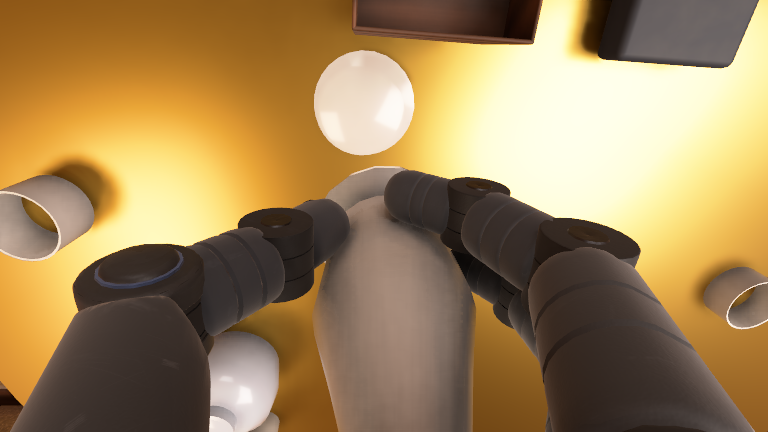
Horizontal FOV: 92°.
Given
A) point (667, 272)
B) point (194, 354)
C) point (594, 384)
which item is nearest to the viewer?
point (594, 384)

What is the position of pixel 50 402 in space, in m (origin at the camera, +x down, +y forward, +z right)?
(0.028, 0.056, -0.050)

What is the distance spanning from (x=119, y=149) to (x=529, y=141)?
0.50 m

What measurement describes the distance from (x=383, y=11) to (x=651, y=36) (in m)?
0.28

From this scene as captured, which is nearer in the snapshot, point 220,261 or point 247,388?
point 220,261

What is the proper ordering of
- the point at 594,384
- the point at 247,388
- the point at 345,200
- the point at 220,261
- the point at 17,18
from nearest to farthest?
the point at 594,384
the point at 220,261
the point at 345,200
the point at 17,18
the point at 247,388

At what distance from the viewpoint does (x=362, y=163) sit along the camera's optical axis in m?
0.47

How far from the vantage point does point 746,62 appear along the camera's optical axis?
44.1 cm

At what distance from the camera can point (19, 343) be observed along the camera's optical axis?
551 mm

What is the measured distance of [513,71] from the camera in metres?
0.43

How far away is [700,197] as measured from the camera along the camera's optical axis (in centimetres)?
51.4

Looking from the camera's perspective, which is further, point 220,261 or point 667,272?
point 667,272

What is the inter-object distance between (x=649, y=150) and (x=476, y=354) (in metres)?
0.39

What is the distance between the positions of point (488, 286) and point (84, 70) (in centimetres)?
48.7

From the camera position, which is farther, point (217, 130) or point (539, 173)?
point (539, 173)

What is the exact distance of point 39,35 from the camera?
1.271 feet

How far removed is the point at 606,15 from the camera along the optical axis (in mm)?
411

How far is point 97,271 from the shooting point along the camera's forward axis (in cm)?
8.6

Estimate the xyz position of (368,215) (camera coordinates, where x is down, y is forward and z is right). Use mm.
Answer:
(0, 153, -6)

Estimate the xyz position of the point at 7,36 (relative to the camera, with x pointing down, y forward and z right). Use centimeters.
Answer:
(-18.7, 38.6, -39.2)

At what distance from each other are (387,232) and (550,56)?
0.39 meters

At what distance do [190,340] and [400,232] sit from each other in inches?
3.06

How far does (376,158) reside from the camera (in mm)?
464
